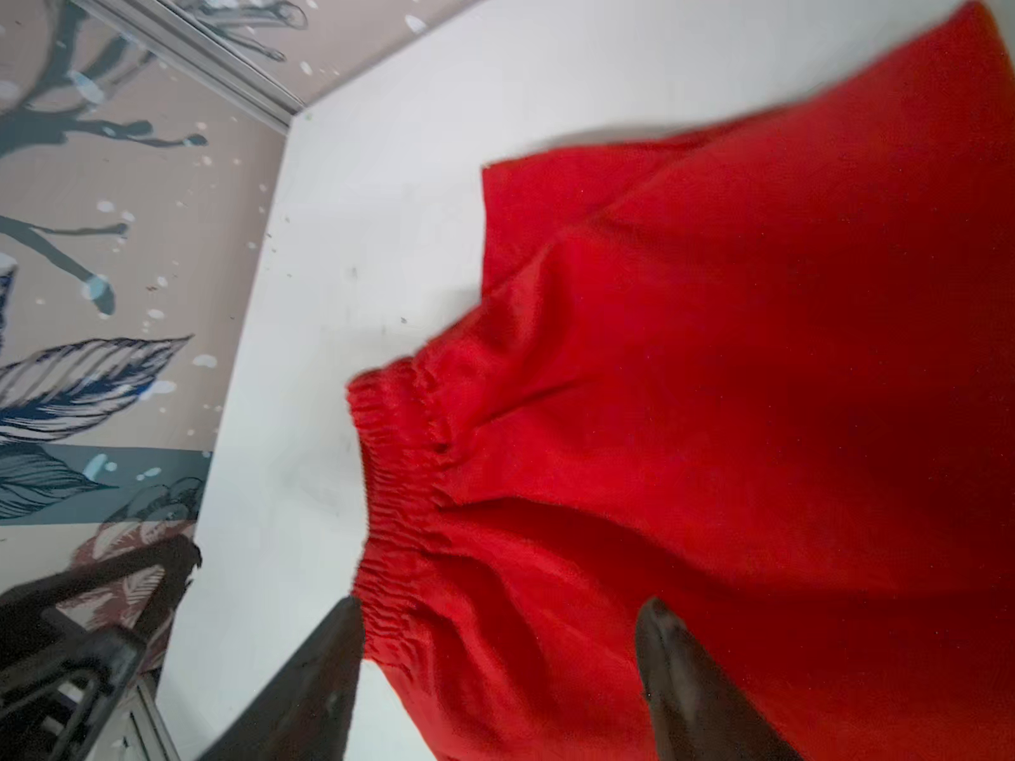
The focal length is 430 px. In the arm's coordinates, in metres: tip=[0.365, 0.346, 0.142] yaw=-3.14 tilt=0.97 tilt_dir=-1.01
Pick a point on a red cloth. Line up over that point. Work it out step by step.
Red cloth: pixel (783, 395)
Spot straight below the gripper: (648, 573)
Error right in the picture ≈ 0.055 m
Error up in the picture ≈ 0.060 m
Picture right, in the arm's axes = (cos(yaw), sin(yaw)) = (cos(-3.14), sin(-3.14)) = (-1.000, -0.002)
Picture up, in the arm's axes = (-sin(yaw), cos(yaw)) = (0.002, -1.000)
Move = error right × picture right + error up × picture up = 0.055 × (-1.000, -0.002) + 0.060 × (0.002, -1.000) = (-0.055, -0.060) m
New position = tip + move = (0.365, 0.346) + (-0.055, -0.060) = (0.310, 0.286) m
Distance to move = √((-0.055)² + (-0.060)²) = 0.081 m
Already lined up (within 0.02 m)? 0.081 ≥ 0.02, so no
